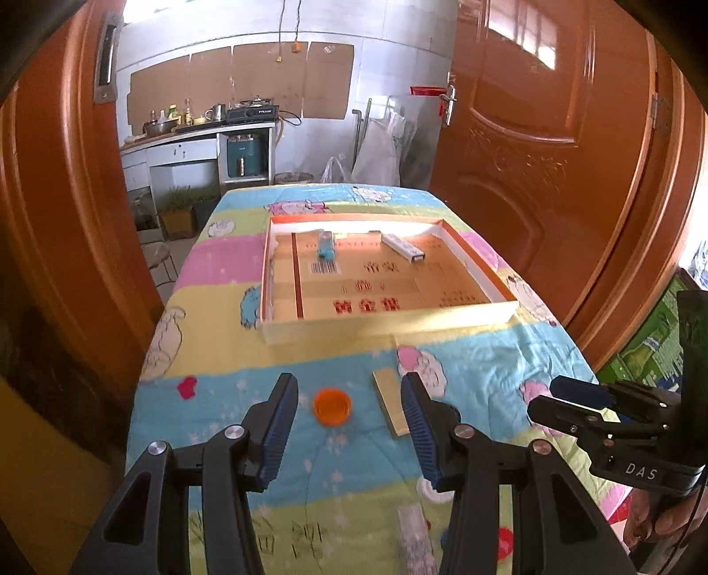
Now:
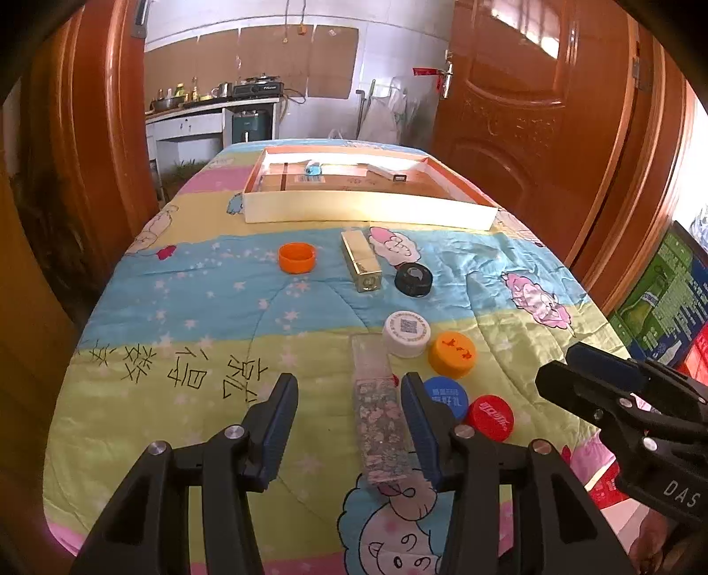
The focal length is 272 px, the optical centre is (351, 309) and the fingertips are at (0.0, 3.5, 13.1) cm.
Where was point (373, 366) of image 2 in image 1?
[413, 522]
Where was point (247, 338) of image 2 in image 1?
[301, 503]
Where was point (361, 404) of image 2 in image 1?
[408, 560]
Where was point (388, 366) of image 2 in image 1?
[422, 516]
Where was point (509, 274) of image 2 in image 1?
[526, 382]
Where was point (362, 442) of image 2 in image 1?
out of view
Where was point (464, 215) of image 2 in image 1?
[487, 314]
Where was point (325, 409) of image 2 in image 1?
[376, 557]
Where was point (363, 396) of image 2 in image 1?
[409, 554]
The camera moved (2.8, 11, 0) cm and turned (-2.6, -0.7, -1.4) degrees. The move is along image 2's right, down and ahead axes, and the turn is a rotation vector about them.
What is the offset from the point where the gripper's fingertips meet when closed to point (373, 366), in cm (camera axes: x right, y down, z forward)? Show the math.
In image 1: (413, 522)
Lens distortion: too large to triangulate
Depth by eye ~ 14.5 cm
Right of the camera = (x - centre x) * depth / focal length = (373 - 351) * 14.5 / 272 = 1.2 cm
Down from the camera = (y - centre y) * depth / focal length = (366 - 309) * 14.5 / 272 = 3.0 cm
Offset = (right, down, depth) - fingertips = (1.2, 3.0, 14.5) - (0.0, 3.5, 13.1) = (1.2, -0.5, 1.4) cm
Between the fingers? maybe
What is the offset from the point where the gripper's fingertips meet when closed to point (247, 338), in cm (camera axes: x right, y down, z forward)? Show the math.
In image 1: (301, 503)
Lens distortion: too large to triangulate
Depth by eye ~ 15.8 cm
Right of the camera ~ -6.4 cm
Down from the camera ~ 1.8 cm
Offset = (right, down, depth) - fingertips = (-6.4, 1.8, 15.8) - (0.0, 3.5, 13.1) = (-6.4, -1.7, 2.7) cm
Between the fingers? no
